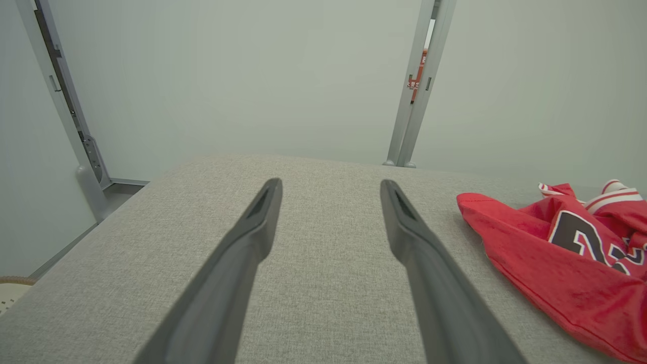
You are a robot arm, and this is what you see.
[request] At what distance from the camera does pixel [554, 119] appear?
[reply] Approximately 70.9cm
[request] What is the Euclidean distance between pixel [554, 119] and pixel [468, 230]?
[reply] Approximately 68.4cm
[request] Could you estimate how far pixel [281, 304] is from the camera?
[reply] Approximately 21.5cm
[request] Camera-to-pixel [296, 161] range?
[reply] Approximately 45.9cm
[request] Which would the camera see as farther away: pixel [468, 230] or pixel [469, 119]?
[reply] Pixel [469, 119]
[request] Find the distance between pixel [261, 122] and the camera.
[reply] Approximately 74.1cm
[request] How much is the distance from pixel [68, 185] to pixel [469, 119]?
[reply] Approximately 107.2cm
